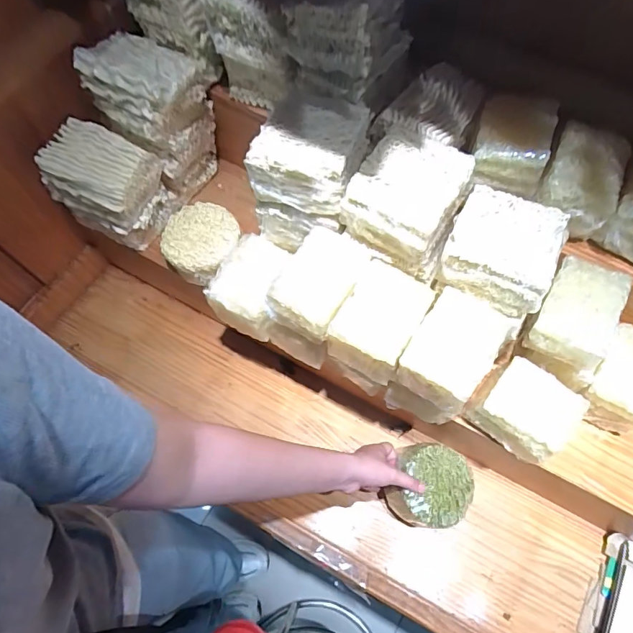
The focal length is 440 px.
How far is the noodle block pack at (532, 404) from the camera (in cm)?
56.5
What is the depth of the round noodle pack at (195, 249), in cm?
64.6
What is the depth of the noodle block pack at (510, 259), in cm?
50.4
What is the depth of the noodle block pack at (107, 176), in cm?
63.8
